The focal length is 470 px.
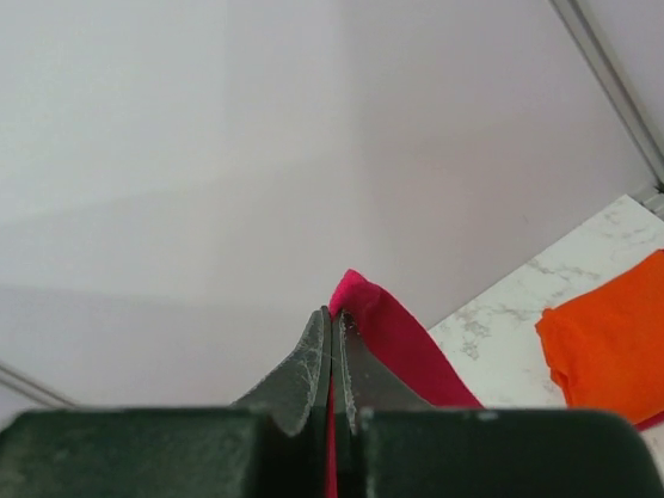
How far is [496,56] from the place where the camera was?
0.68m

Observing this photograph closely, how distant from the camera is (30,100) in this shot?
2.273ft

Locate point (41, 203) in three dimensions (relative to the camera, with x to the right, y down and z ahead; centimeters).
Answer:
(-48.5, -7.6, 77.9)

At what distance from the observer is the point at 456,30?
0.66 meters

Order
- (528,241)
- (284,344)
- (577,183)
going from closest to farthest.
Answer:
(577,183) → (528,241) → (284,344)

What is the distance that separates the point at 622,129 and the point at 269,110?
56.4 centimetres

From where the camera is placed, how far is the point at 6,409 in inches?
40.14

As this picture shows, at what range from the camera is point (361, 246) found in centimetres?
84.2

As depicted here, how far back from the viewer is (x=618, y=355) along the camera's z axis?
56.7 centimetres

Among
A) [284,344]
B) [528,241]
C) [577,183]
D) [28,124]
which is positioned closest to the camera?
[28,124]

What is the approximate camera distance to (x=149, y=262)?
33.27 inches

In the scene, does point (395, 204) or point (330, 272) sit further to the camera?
point (330, 272)

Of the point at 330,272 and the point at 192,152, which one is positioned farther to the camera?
the point at 330,272

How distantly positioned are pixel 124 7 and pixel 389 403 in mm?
719

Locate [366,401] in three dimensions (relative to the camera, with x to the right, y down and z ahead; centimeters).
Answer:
(0.6, 2.6, 7.8)

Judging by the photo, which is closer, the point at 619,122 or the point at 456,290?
the point at 619,122

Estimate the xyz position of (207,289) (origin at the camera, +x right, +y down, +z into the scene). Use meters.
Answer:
(-0.235, 0.077, 0.881)

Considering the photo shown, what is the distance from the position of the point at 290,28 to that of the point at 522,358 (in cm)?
61.1

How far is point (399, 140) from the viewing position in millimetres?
741

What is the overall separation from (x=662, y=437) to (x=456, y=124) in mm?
498

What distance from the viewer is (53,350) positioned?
949 millimetres

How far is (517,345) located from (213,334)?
1.885 feet

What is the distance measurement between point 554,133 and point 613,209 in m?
0.18
